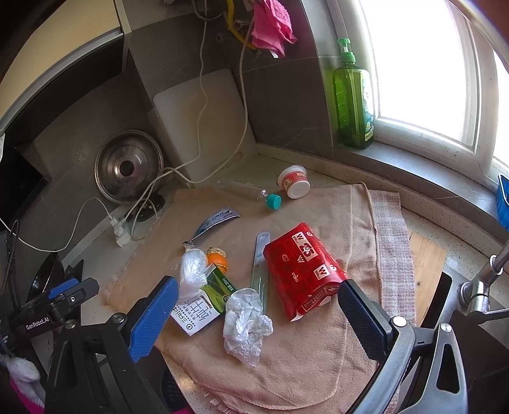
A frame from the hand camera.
In this photo, the way the red snack box at pixel <306, 273> must go, left or right, to reach the metal lid is left.
Sliding the red snack box at pixel <306, 273> over to the metal lid would move it in the image in this vertical direction: up.
the red snack box at pixel <306, 273> is the destination; in depth from the camera, the metal lid goes closer
